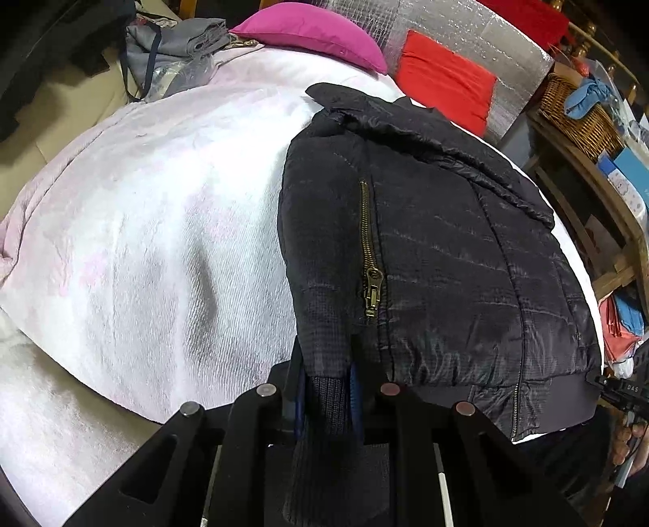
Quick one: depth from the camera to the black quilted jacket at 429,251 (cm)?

18.9

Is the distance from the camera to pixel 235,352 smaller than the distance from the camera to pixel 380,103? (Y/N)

Y

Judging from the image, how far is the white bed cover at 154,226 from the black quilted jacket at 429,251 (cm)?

22.8

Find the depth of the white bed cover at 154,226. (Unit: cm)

16.7

